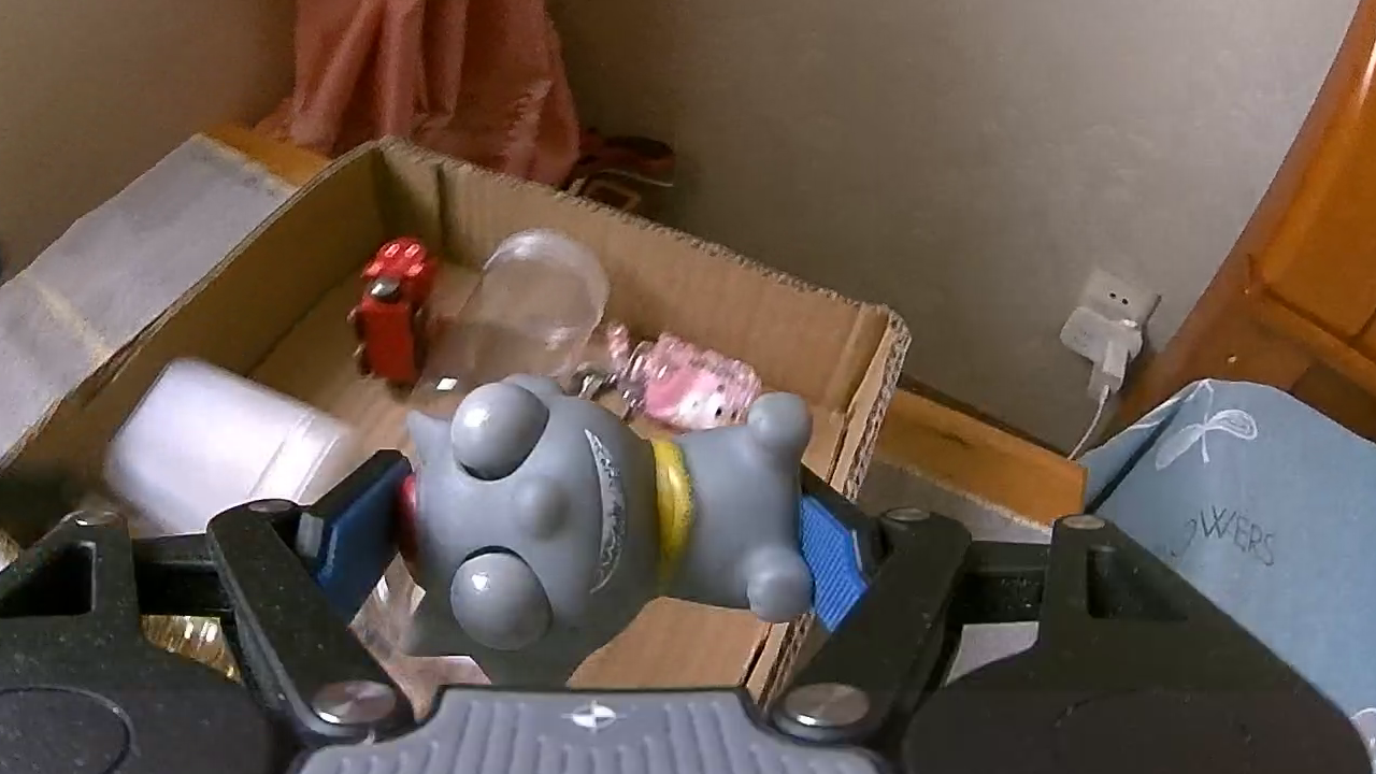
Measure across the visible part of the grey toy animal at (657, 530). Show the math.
True size ~ 6.0 cm
Opposite edges: (411, 530), (798, 530)
Size in the image = 798 - 411 = 387 px
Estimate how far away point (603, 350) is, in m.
0.355
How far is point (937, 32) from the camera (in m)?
0.698
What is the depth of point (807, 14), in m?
0.764
